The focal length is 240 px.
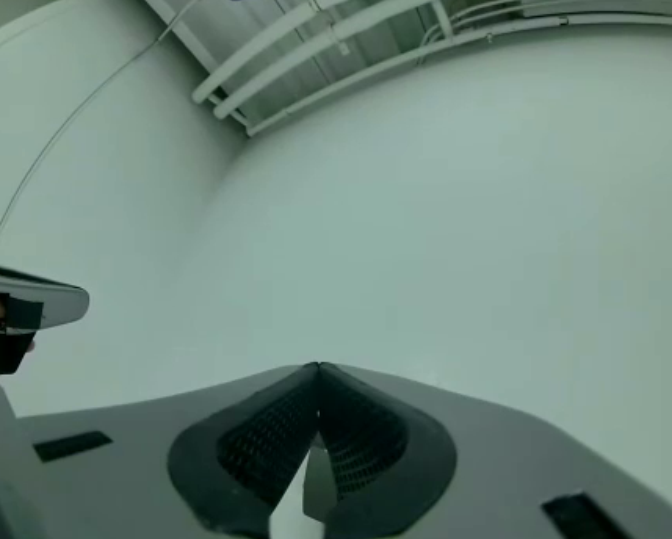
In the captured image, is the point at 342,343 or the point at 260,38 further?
the point at 260,38

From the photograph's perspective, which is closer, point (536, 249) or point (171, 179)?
point (536, 249)

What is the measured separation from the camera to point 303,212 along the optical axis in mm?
733

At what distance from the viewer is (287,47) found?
110.1cm

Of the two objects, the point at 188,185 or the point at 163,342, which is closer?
the point at 163,342

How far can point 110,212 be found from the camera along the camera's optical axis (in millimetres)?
778

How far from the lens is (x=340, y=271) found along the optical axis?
0.54m

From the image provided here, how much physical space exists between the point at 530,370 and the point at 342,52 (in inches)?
55.13

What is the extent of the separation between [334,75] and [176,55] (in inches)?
41.97

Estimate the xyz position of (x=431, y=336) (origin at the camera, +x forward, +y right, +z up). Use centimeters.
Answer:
(37.9, 16.0, -11.2)

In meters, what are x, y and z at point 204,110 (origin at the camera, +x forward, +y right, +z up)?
(1.228, -0.860, 1.038)

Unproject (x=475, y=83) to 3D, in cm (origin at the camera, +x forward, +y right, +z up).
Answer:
(65.3, 52.2, 66.7)

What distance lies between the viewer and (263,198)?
919mm

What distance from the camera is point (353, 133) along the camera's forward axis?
84.1 centimetres

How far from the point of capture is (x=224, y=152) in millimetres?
1392

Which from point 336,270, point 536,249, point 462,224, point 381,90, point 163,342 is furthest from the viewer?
point 381,90

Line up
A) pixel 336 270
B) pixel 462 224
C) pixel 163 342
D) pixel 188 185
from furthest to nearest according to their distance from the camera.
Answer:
pixel 188 185 > pixel 163 342 > pixel 336 270 > pixel 462 224

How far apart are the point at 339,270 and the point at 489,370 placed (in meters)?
0.36

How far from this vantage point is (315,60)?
1169 mm

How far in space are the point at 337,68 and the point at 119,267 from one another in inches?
64.95

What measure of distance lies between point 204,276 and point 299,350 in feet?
1.91

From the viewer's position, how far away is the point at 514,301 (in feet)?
1.10

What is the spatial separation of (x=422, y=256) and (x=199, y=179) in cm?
133.8
